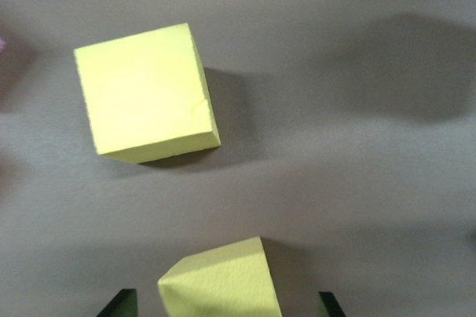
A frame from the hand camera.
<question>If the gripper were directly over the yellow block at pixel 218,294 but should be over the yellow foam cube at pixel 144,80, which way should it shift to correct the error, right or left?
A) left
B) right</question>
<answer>A</answer>
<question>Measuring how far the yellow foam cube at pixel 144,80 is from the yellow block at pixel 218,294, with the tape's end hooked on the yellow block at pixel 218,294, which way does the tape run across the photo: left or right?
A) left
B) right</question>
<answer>A</answer>
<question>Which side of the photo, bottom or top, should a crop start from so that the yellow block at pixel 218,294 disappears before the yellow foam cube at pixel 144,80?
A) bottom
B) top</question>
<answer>A</answer>
